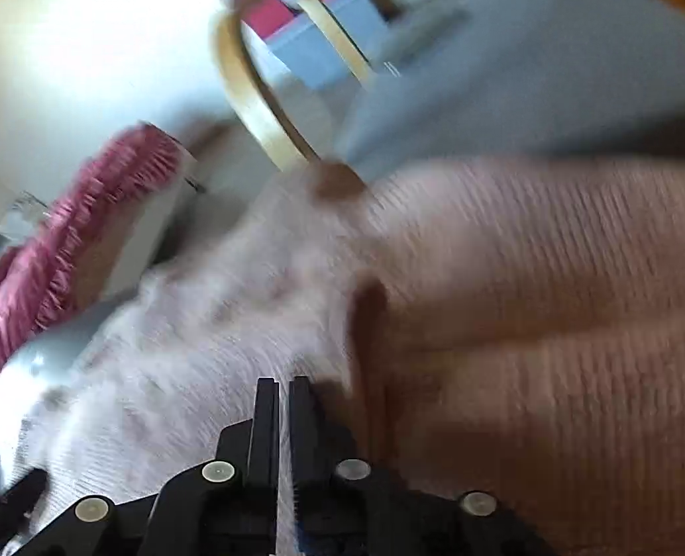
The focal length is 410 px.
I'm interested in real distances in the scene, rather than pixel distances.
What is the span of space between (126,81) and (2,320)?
1.906 meters

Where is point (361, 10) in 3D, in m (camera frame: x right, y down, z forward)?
(0.136, -1.226, 1.577)

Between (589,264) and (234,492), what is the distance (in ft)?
0.435

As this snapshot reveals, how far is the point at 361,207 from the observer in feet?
0.607

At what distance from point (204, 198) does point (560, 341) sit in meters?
2.018

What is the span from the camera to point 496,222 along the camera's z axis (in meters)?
0.151

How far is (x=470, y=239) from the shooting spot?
0.151 meters

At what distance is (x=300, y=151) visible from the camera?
0.398 m

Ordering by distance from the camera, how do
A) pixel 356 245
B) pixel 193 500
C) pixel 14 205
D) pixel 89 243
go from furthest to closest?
1. pixel 14 205
2. pixel 89 243
3. pixel 356 245
4. pixel 193 500

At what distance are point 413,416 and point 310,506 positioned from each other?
0.188 ft

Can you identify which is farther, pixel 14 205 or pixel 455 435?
pixel 14 205

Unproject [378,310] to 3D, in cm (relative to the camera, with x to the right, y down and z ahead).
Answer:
(1.3, 1.1, 13.9)

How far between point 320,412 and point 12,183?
401.6 cm

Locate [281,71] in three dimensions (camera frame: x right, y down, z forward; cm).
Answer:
(-33.0, -124.6, 220.3)

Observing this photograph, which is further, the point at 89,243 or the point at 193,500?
the point at 89,243

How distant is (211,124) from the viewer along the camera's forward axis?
8.163 ft

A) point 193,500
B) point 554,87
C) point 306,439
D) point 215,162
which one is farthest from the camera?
point 215,162

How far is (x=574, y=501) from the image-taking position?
0.088m

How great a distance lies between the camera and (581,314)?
0.388ft

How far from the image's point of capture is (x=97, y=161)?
1623 millimetres

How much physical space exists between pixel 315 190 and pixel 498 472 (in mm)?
150

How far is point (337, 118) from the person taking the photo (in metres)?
1.656

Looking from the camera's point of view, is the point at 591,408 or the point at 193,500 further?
the point at 591,408
